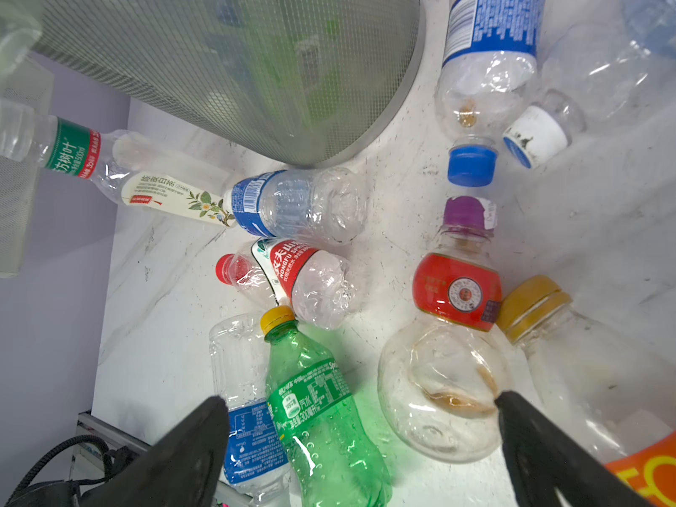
Before I do anything, I need to know how wide the red bottle label seen at (x=455, y=287) is. Reply in plain English. Answer: About 1.3 inches across.
How far back from the lens is the blue bottle label seen at (x=489, y=25)? Reply in plain English. Answer: The camera is 6.8 inches from the blue bottle label seen at (x=489, y=25).
how far is the red bottle label seen at (x=455, y=287) from the blue bottle label seen at (x=489, y=25) in real life
Reply in plain English. Answer: Roughly 5.9 inches.
